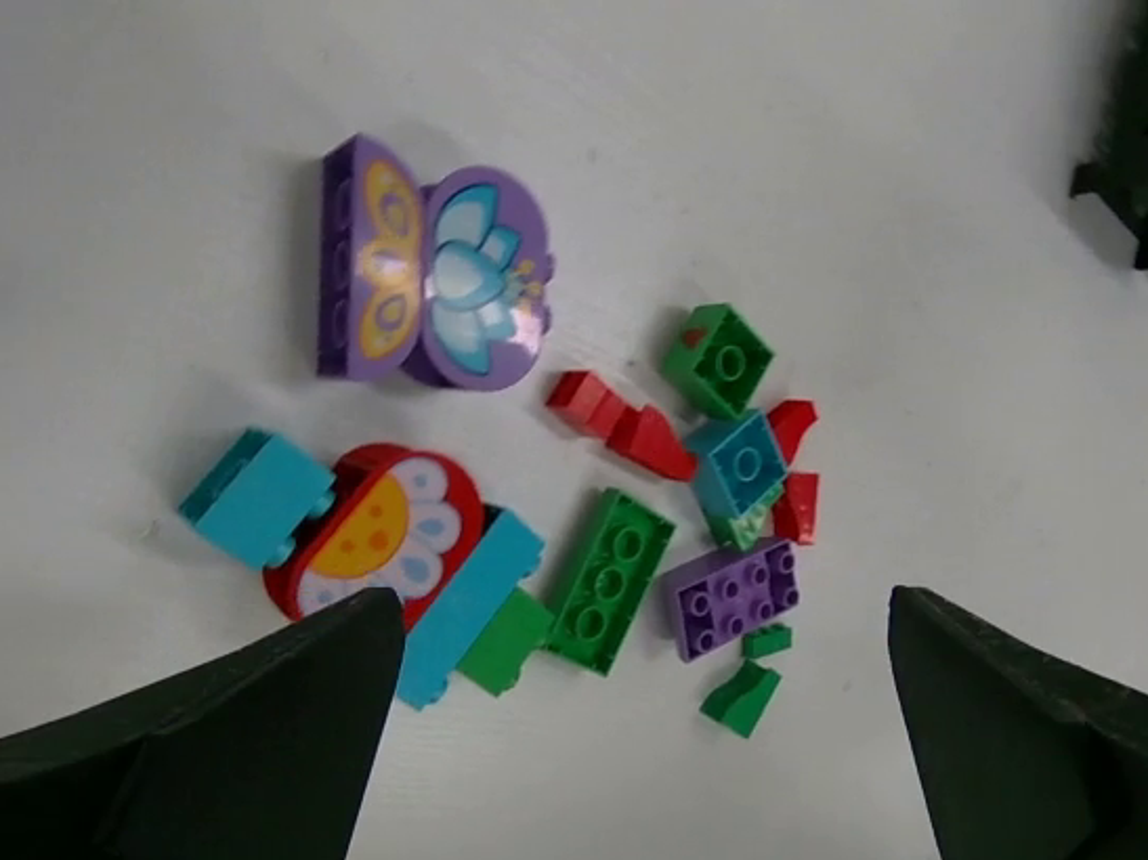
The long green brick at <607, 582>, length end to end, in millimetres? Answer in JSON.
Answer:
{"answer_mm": 63}
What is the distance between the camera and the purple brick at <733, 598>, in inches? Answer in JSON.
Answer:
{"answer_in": 12.8}
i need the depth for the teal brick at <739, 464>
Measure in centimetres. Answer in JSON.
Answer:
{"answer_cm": 32.8}
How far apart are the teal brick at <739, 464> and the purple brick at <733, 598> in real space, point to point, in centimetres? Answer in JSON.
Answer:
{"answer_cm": 5.3}
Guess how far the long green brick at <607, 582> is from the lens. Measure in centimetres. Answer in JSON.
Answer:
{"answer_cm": 30.7}
